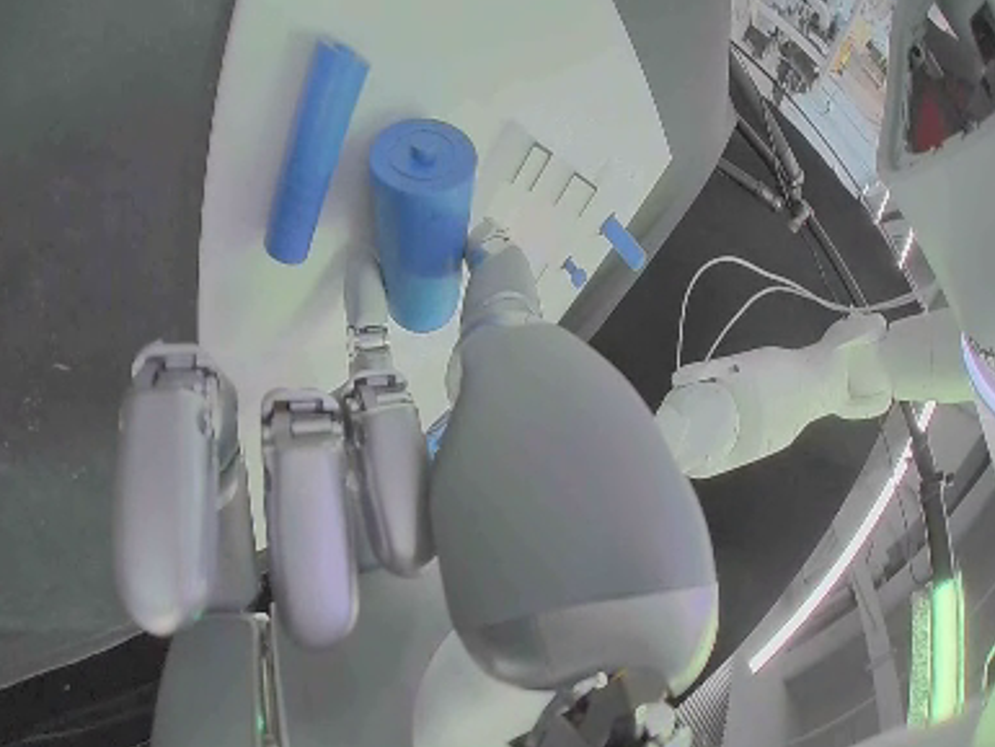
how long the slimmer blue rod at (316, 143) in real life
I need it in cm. I'd say 5.1 centimeters.
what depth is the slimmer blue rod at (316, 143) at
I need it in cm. Around 7.7 centimeters.
